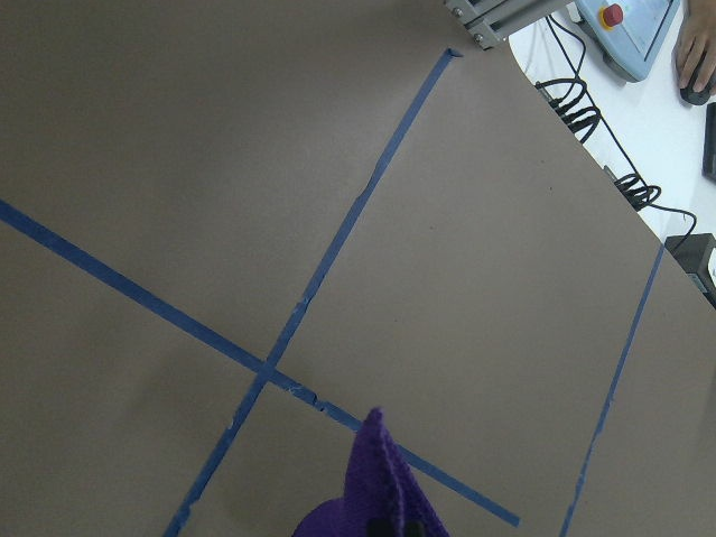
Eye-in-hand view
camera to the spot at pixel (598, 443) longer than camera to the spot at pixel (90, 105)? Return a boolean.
True
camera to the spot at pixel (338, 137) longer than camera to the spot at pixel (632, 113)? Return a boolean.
False
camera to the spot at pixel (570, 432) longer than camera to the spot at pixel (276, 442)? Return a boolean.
True
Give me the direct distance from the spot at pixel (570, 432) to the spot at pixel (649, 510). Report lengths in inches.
7.6
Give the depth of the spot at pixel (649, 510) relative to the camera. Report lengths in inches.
25.4
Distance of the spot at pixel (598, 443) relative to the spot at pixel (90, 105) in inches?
23.7
